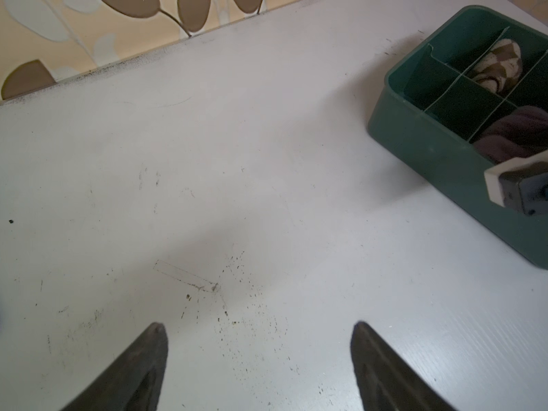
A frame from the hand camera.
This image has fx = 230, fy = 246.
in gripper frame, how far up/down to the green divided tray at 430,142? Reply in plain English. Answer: You'd move 25 mm up.
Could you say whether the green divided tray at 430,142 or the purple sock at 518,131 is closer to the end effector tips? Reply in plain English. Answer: The green divided tray is nearer.
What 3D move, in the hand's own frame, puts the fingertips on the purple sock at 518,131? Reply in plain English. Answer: You'd move 305 mm right, 41 mm up and 209 mm forward.
